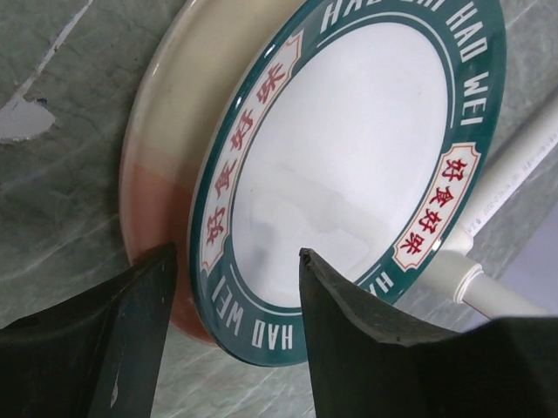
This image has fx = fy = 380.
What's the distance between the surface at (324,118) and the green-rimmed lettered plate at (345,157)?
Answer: 2.9 centimetres
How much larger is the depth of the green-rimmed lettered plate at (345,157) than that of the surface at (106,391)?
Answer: 10.9 centimetres
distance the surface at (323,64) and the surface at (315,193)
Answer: 6.2 centimetres
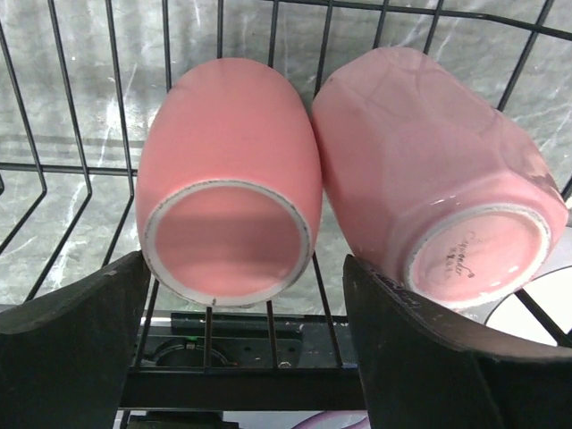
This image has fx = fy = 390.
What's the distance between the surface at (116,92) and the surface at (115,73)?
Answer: 2.0 centimetres
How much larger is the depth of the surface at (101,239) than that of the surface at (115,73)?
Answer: 7.6 centimetres
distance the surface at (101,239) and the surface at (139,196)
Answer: 17.8 centimetres
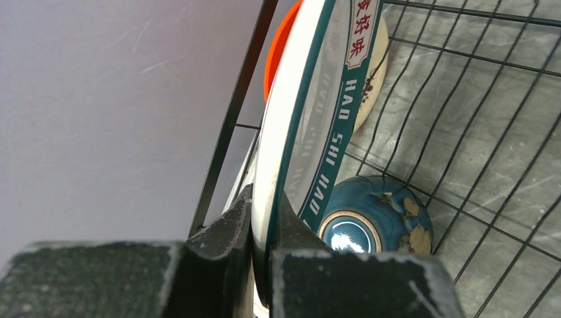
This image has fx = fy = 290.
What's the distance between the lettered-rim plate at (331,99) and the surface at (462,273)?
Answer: 25.1 centimetres
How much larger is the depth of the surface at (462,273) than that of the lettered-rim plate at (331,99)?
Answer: 13.5 centimetres
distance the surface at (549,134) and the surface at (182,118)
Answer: 38.7 centimetres
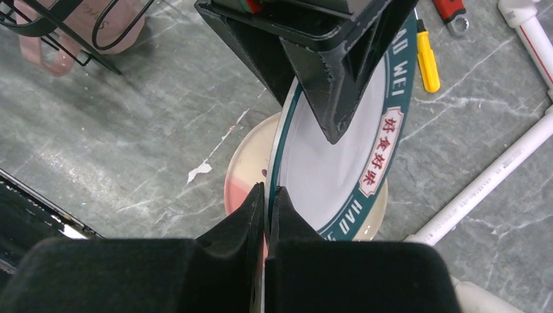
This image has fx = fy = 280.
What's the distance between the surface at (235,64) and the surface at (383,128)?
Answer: 19.2 centimetres
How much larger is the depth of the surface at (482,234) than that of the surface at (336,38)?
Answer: 34.3 centimetres
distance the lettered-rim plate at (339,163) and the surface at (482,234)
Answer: 34.6 centimetres
